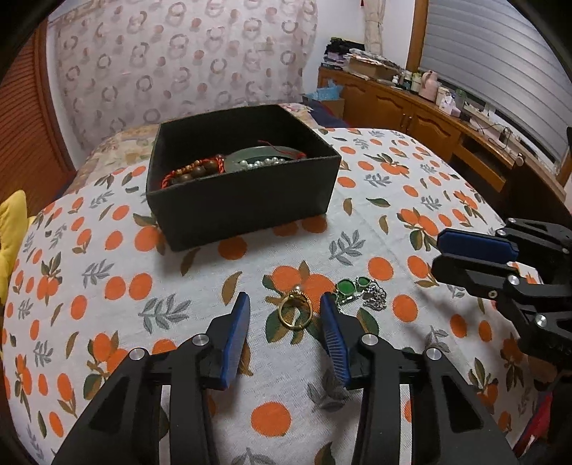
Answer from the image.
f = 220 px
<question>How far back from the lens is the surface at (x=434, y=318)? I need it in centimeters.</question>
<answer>~12.7 centimetres</answer>
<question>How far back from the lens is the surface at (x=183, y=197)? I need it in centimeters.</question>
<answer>~11.6 centimetres</answer>
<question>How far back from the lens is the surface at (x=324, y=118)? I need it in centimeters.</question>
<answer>~108.7 centimetres</answer>
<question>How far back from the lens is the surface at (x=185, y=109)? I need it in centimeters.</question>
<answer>~152.1 centimetres</answer>
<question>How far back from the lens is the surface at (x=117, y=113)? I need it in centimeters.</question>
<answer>~120.9 centimetres</answer>
